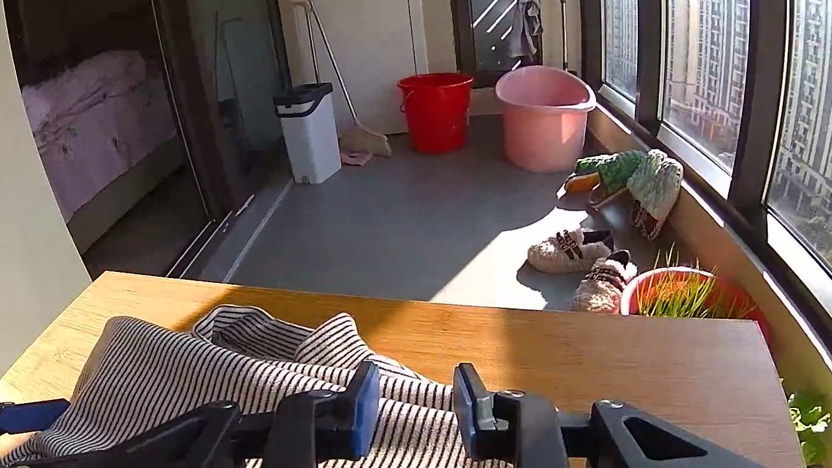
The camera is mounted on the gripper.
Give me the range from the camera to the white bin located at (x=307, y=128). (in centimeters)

Close to 168.0 cm.

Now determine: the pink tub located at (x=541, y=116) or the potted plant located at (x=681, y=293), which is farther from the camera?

The pink tub.

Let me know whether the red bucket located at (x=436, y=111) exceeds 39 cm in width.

no

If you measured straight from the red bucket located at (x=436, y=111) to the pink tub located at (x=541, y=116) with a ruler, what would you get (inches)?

Approximately 18.9 in.

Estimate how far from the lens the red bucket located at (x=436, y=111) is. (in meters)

Looks like 1.859 m.

